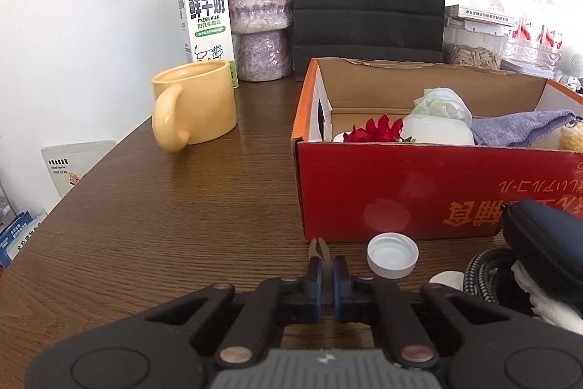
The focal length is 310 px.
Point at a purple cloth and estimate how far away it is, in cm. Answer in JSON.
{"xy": [525, 127], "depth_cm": 21.9}
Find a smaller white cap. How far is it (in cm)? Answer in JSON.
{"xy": [393, 255], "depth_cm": 17.2}
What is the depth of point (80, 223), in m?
0.206
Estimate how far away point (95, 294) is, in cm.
14.9
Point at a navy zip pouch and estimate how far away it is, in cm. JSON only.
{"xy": [579, 260], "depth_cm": 8.9}
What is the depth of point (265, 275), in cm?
17.2
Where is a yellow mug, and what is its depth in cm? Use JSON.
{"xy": [193, 106], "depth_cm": 29.0}
